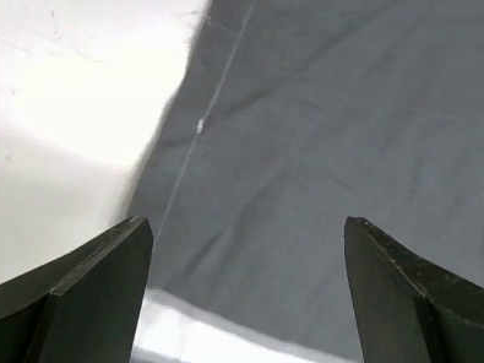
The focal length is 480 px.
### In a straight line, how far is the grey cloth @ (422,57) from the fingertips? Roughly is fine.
I'd put it at 186 mm.

